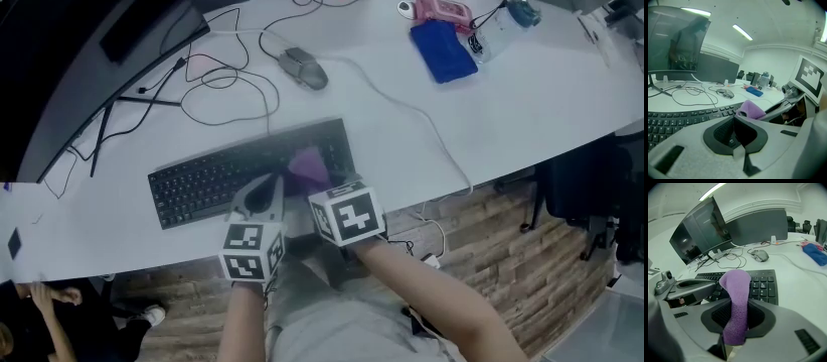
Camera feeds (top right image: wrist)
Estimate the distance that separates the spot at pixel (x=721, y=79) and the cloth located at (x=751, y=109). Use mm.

468 mm

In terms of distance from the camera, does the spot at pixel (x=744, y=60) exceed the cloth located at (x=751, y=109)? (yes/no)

Yes

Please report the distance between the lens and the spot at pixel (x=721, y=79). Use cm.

52.6 cm

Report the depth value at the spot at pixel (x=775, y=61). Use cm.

218.8 cm

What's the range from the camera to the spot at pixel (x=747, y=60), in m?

3.333 m

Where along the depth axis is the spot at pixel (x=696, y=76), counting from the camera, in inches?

14.4 in

